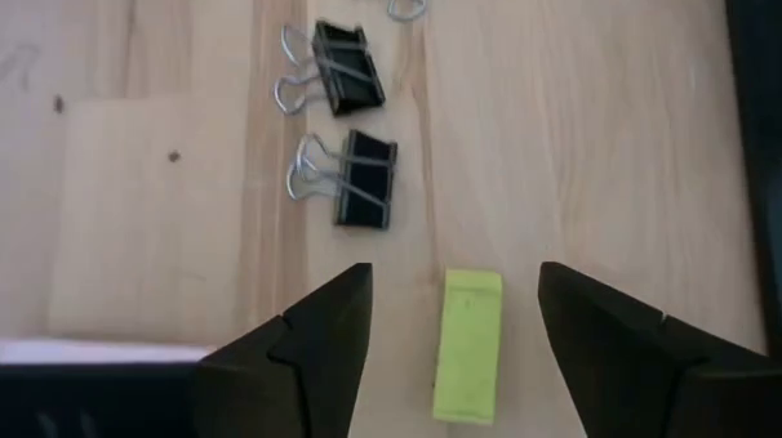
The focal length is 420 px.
### I need to know whether the small black binder clip at (x=408, y=18) is less than 30cm from the hand's fingertips. Write 1 for yes and 0 for no.
1

